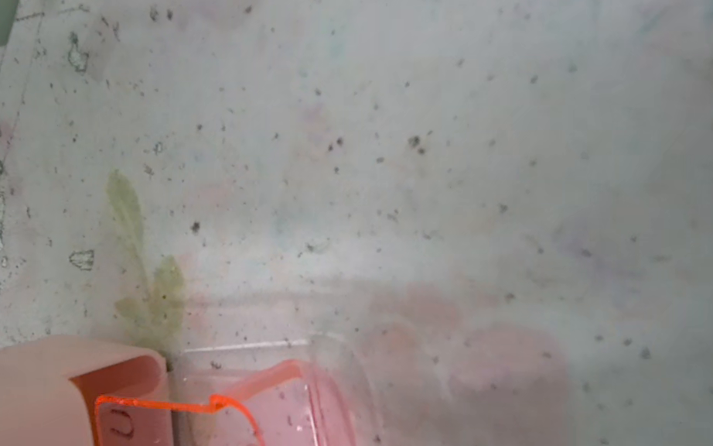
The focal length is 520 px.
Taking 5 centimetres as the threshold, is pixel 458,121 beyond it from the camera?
yes
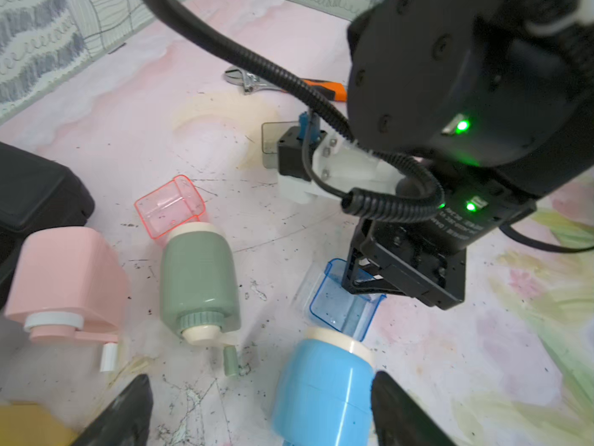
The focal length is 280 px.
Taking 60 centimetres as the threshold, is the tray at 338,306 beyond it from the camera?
no
